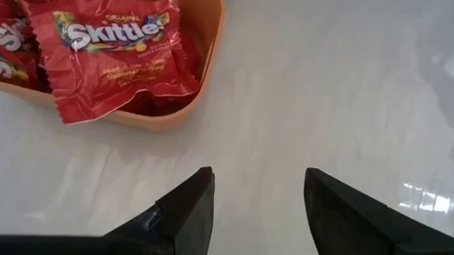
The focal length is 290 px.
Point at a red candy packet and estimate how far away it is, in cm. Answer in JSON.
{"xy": [108, 38], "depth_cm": 15.6}
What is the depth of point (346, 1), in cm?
27.2
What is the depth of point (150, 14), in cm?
17.0
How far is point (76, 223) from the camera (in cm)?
19.3
